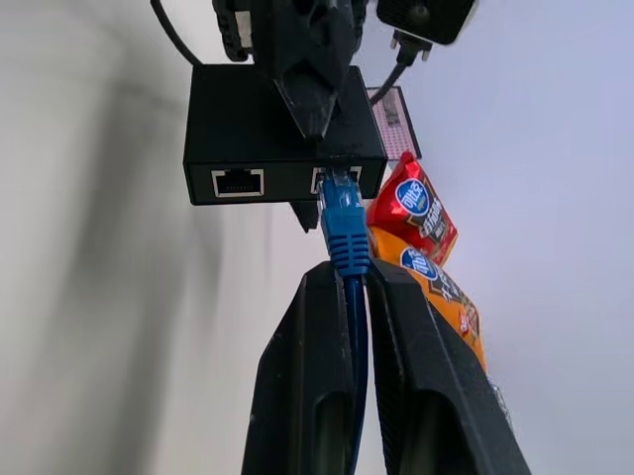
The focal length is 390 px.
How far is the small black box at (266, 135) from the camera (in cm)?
11.9
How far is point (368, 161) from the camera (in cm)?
11.7
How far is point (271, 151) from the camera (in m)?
0.114
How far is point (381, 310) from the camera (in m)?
0.075
